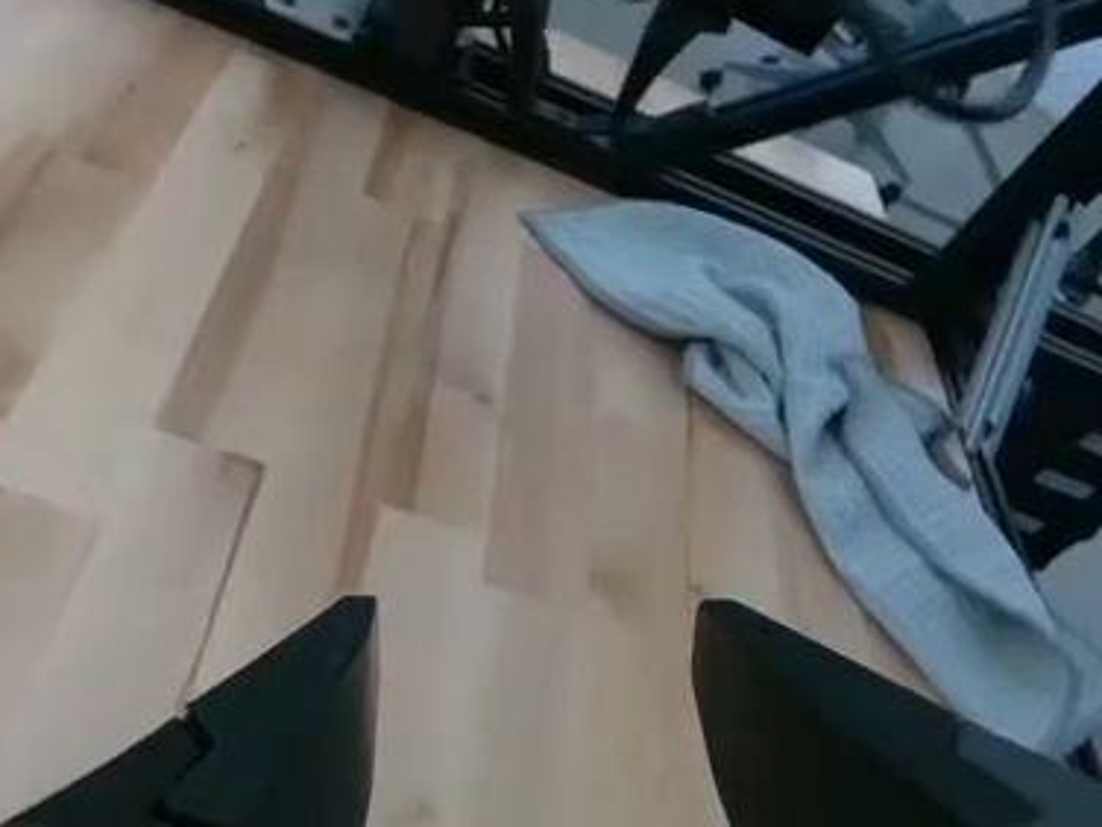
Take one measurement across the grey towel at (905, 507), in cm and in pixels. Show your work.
Real span ≈ 33.0 cm
Endpoints: (635, 203), (1095, 720)
Apparent span = √((1095 - 635)² + (720 - 203)²) = 692 px
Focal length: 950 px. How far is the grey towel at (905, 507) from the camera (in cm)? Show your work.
Depth = focal length × real span / apparent span = 950 × 33.0 / 692 = 45.3 cm
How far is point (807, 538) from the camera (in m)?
0.432
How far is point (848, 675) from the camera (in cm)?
8.4
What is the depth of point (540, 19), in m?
0.499
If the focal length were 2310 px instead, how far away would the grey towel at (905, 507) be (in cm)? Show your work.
Depth = focal length × real span / apparent span = 2310 × 33.0 / 692 = 110.2 cm
